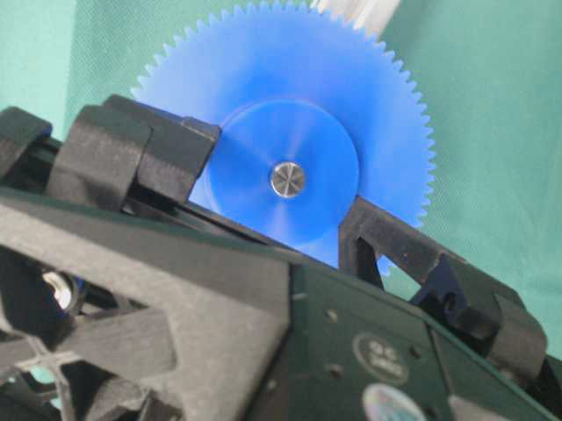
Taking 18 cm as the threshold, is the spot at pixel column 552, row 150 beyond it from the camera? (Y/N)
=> Y
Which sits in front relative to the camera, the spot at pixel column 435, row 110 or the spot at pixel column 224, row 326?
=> The spot at pixel column 224, row 326
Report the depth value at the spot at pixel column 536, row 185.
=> 25.5 cm
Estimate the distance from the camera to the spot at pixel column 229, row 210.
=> 17.3 cm
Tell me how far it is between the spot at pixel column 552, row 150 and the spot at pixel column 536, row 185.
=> 1.7 cm
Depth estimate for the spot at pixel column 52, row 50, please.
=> 24.4 cm
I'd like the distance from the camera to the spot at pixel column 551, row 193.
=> 25.6 cm
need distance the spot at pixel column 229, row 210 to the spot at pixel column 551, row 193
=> 16.1 cm
